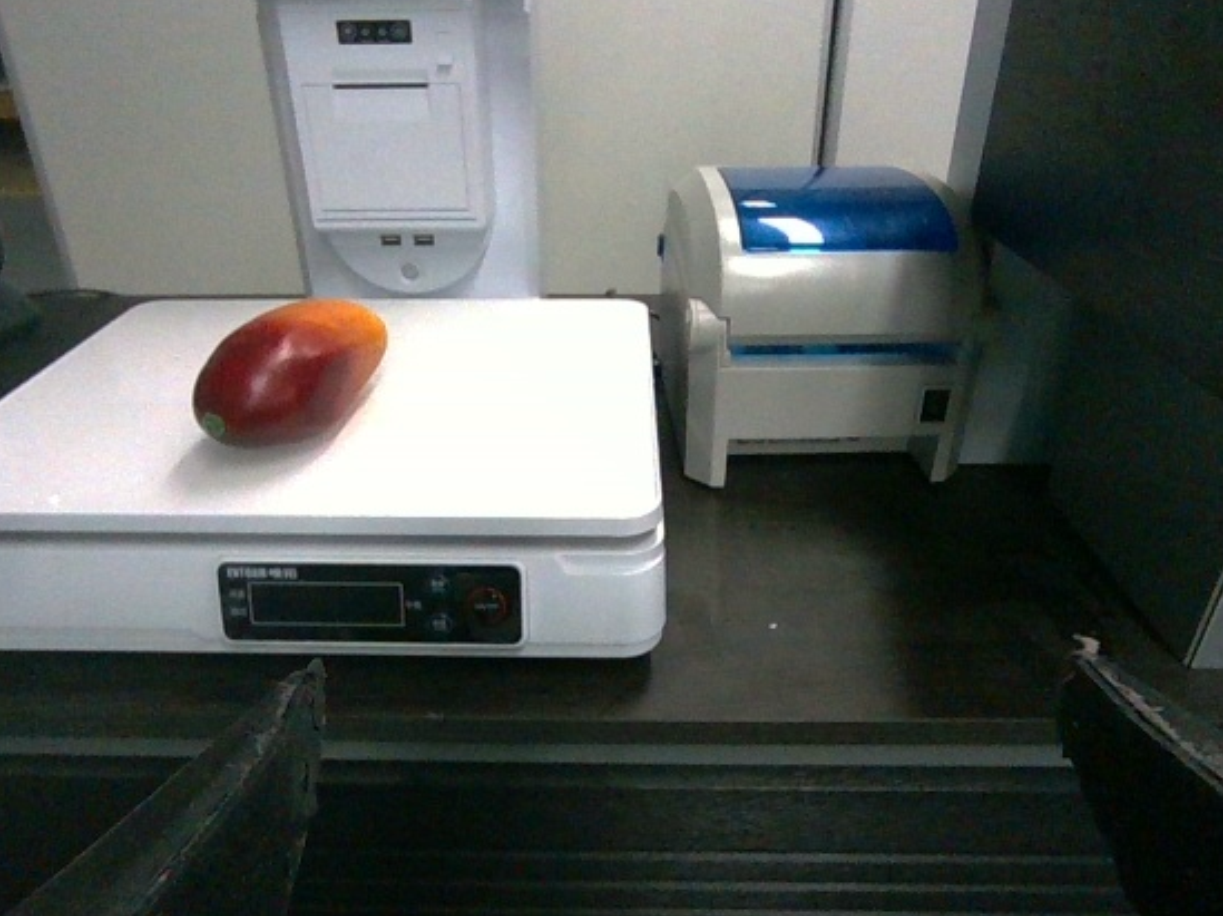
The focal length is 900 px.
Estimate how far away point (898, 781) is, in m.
0.410
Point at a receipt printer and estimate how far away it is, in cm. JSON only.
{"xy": [820, 288], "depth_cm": 50.1}
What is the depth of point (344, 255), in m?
0.661
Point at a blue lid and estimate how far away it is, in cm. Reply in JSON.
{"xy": [796, 221], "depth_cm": 50.7}
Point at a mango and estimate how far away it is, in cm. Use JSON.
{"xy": [286, 377], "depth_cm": 39.5}
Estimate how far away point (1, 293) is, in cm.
79.0
